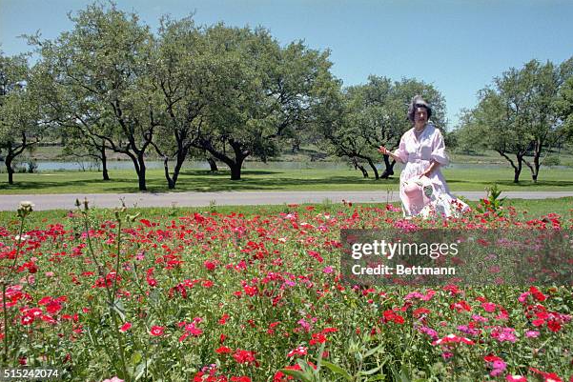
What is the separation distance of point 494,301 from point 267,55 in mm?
36186

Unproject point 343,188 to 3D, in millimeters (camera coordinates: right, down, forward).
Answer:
(3507, -175, 27068)

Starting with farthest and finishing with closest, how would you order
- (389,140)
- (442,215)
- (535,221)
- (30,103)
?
1. (389,140)
2. (30,103)
3. (442,215)
4. (535,221)

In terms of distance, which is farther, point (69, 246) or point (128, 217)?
point (69, 246)

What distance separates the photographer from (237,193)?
22.2m

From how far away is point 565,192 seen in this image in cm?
2484

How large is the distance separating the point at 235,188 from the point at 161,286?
73.5ft

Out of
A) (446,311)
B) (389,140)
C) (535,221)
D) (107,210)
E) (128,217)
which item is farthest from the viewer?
(389,140)

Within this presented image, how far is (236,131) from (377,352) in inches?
1109

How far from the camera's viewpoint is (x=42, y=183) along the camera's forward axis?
1173 inches

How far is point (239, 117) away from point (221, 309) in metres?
28.0

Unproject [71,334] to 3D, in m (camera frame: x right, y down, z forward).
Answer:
(-1.68, 1.13, 3.46)

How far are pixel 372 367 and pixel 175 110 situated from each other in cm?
2439

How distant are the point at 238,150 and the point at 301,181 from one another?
24.7 feet

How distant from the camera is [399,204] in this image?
15259 mm

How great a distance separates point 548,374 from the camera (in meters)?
1.95

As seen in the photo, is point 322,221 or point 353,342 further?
point 322,221

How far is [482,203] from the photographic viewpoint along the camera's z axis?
9.51 m

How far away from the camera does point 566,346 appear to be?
118 inches

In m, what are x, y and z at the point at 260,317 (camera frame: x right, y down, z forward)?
(-0.22, 1.07, 3.74)

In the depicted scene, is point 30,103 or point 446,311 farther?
point 30,103

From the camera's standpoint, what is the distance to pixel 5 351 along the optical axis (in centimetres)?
288

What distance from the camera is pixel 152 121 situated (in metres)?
24.2
